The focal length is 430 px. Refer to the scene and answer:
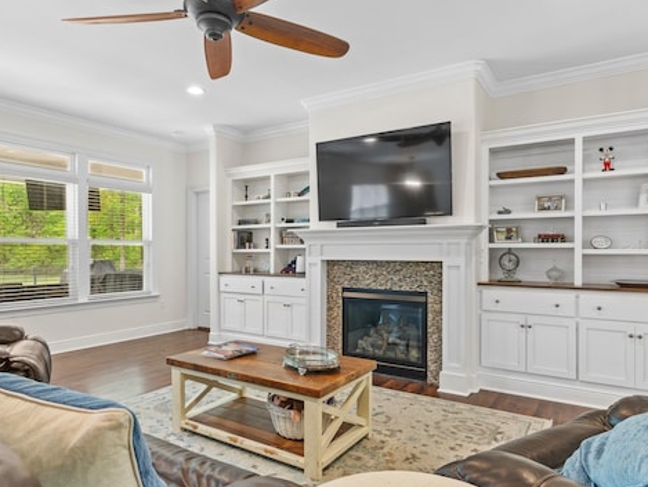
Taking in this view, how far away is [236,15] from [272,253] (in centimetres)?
347

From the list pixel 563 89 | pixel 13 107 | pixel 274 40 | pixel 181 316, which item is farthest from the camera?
pixel 181 316

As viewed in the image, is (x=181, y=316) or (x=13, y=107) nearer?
(x=13, y=107)

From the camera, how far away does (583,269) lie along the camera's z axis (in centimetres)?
365

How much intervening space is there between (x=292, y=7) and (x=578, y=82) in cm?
257

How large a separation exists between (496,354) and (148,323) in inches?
179

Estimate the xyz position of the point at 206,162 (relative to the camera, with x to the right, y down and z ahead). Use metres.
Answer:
(-1.70, -1.17, 6.34)

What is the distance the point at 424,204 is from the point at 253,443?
238cm

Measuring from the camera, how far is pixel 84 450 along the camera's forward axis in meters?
0.74

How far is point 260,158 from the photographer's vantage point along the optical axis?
5.79 meters

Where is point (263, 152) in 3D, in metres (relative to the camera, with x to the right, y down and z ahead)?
(-0.80, -1.20, 5.77)

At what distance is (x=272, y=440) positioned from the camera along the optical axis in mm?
2380

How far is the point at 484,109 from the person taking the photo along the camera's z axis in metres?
3.86

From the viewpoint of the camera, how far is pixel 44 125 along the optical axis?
491cm

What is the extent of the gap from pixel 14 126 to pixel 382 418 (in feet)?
15.6

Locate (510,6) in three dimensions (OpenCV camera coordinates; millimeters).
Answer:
(1206, -1524, 2786)

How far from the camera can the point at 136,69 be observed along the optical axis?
381cm

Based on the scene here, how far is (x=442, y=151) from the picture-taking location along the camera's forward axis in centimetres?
365

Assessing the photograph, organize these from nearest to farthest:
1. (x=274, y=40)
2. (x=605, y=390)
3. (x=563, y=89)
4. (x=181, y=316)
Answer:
(x=274, y=40)
(x=605, y=390)
(x=563, y=89)
(x=181, y=316)

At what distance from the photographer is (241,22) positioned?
219 centimetres

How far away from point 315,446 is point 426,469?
2.04 ft

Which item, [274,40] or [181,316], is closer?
[274,40]

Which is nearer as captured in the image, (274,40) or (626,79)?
(274,40)
